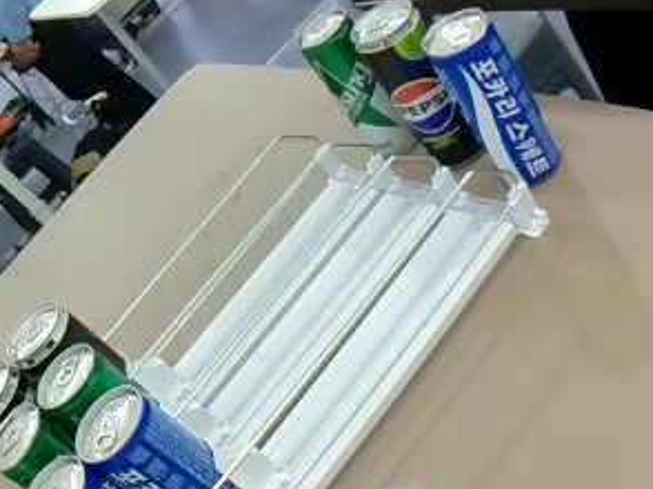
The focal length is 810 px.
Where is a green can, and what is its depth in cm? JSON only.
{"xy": [325, 38], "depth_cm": 62.3}
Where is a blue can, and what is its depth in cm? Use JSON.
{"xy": [476, 67], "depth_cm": 50.4}
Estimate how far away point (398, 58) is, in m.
0.564
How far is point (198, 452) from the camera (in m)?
0.482
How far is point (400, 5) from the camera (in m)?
0.565
